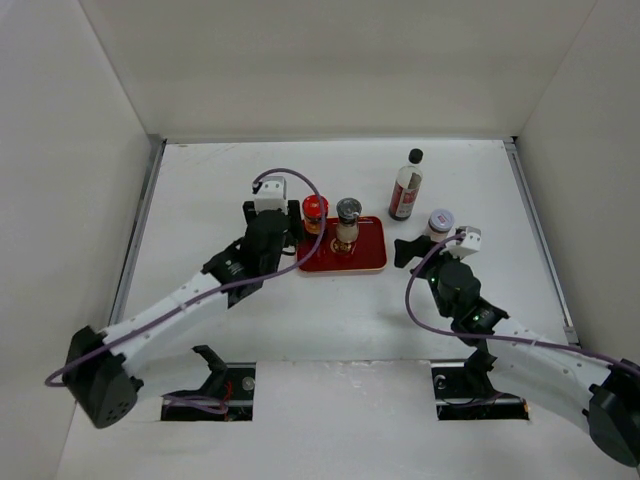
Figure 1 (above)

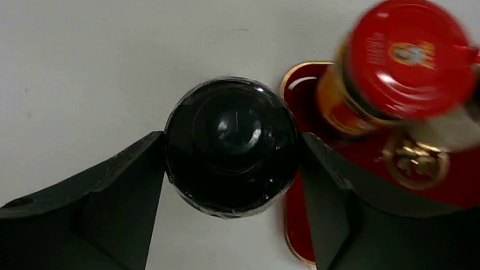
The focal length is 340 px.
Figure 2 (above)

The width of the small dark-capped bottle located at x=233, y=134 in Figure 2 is 5.4 centimetres.
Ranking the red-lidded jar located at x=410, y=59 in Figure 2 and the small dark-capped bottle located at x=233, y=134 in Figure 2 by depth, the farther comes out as the red-lidded jar.
